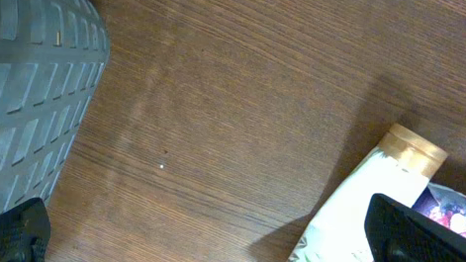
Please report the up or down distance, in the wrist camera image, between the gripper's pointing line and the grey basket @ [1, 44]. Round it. 4 centimeters up.
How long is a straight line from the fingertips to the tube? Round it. 24 centimeters.
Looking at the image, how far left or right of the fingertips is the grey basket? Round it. 8 centimeters left.
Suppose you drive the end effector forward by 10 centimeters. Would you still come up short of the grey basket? No.
